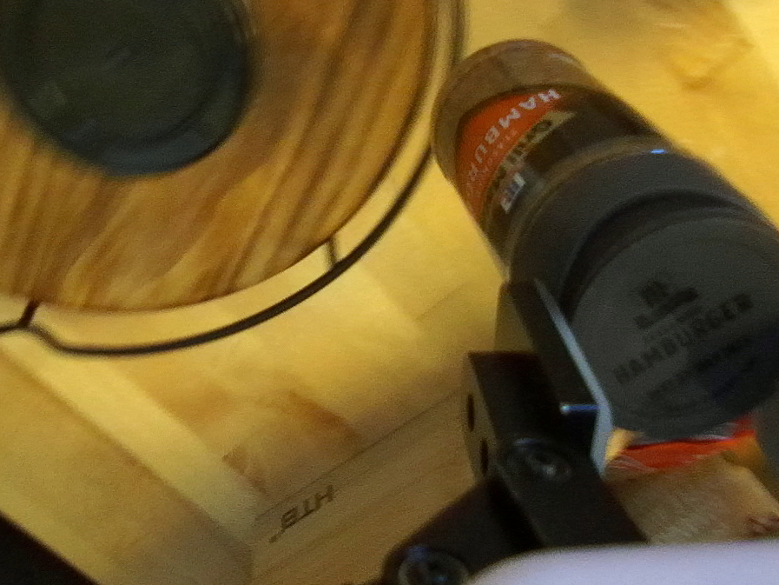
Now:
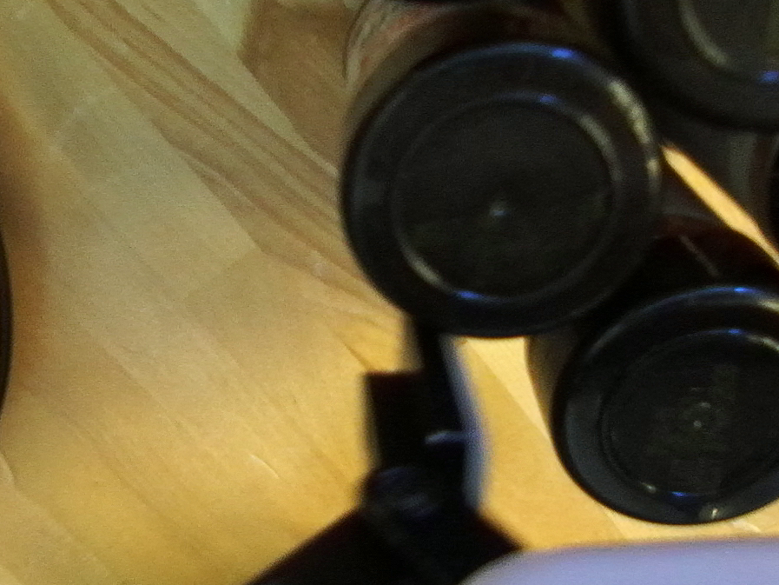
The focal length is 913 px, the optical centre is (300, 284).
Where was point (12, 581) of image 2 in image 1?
[377, 289]
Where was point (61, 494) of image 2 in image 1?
[427, 205]
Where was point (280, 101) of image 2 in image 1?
out of view
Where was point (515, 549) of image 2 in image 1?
on the gripper
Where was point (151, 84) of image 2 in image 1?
out of view
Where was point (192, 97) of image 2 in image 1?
out of view
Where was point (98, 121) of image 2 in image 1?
out of view
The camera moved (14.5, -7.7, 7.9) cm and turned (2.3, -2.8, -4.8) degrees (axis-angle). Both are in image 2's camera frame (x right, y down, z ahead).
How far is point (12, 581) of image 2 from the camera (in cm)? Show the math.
In image 1: (377, 289)
Lens distortion: small
With the camera's turn undone = (377, 289) rotated by (-2.3, 2.8, 4.8) degrees = (420, 334)
Shift in x = 420 - 12 = 408 px
Pixels from centre = 420 - 300 = 120 px
Depth = (focal length * move right - pixels from centre * move ahead) / shift = (913 * 14.5 - 120 * 7.9) / 408 = (13238.5 - 948) / 408 = 12290.5 / 408 = 30.1 cm
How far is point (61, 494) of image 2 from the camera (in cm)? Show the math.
In image 1: (427, 205)
Lens distortion: small
With the camera's turn undone = (427, 205) rotated by (-2.3, 2.8, 4.8) degrees = (477, 254)
Shift in x = 477 - 61 = 416 px
Pixels from centre = 477 - 300 = 177 px
Depth = (focal length * move right - pixels from centre * move ahead) / shift = (913 * 14.5 - 177 * 7.9) / 416 = (13238.5 - 1398.3) / 416 = 11840.2 / 416 = 28.5 cm
